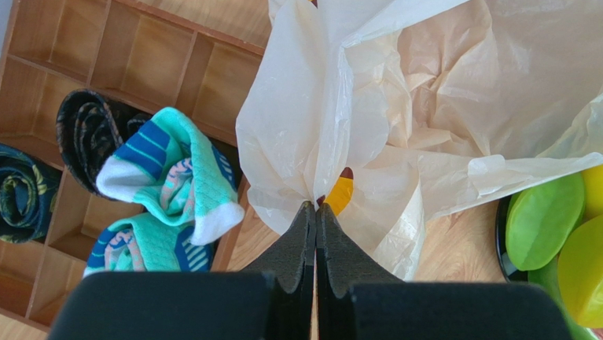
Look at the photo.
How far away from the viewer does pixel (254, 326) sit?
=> About 0.031 metres from the camera.
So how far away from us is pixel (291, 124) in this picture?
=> Pixel (291, 124) sits about 0.158 metres away.
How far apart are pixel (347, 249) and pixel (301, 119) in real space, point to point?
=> I get 0.078 metres.
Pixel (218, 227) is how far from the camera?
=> Pixel (218, 227) sits about 0.279 metres away.
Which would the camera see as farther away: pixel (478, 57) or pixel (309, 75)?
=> I'd go with pixel (478, 57).
